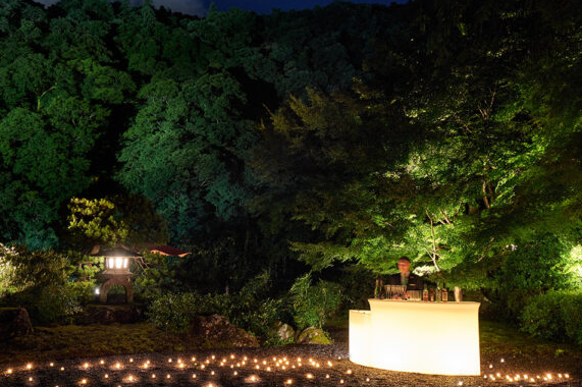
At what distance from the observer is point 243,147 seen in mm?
16605

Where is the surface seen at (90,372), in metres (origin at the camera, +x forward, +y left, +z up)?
(6.42, 2.61, -2.32)

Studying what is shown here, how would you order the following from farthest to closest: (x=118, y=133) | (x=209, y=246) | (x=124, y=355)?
(x=118, y=133) → (x=209, y=246) → (x=124, y=355)

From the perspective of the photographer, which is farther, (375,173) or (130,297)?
(130,297)

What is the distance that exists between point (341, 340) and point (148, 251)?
5.20 metres

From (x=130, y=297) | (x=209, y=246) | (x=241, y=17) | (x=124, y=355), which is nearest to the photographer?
(x=124, y=355)

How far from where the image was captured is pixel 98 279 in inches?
511

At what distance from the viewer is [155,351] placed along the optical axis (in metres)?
8.45

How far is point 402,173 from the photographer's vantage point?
921 cm

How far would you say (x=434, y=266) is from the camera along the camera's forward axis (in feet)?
28.8

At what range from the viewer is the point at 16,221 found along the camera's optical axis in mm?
15298

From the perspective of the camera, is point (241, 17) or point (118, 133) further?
point (241, 17)

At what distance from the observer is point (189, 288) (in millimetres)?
12093

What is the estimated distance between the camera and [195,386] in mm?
5582

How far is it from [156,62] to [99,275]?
8.74m

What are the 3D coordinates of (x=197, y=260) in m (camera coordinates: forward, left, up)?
(14.05, 2.63, -1.87)

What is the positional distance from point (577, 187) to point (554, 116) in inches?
51.6

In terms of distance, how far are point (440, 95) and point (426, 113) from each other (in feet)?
1.54

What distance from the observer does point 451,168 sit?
9008 millimetres

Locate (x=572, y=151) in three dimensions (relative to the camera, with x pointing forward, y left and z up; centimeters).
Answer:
(733, -392, 59)

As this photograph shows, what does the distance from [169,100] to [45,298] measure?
28.7 feet

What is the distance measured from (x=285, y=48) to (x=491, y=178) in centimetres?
1218

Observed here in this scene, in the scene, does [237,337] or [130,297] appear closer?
[237,337]
